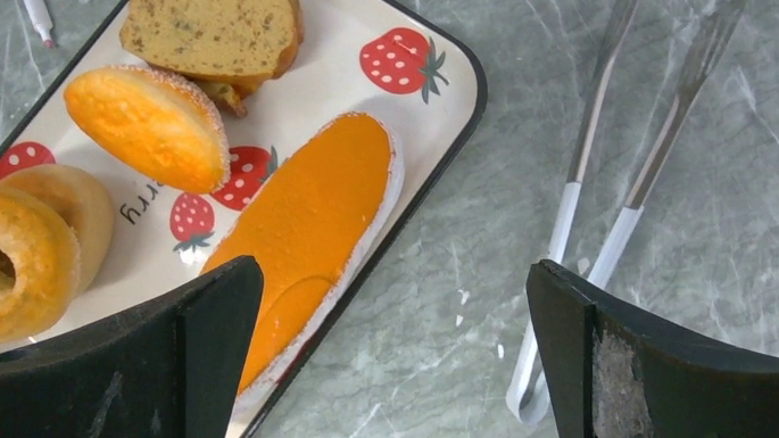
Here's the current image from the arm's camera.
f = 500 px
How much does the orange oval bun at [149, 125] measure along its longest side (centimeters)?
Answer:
10.7 centimeters
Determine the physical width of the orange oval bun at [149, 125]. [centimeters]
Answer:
6.3 centimeters
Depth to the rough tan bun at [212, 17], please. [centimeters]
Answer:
30.7 centimeters
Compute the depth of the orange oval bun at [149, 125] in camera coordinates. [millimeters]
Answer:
289 millimeters
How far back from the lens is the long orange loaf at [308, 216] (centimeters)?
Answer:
28.5 centimeters
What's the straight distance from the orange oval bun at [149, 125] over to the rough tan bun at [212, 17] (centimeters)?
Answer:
7.9 centimeters
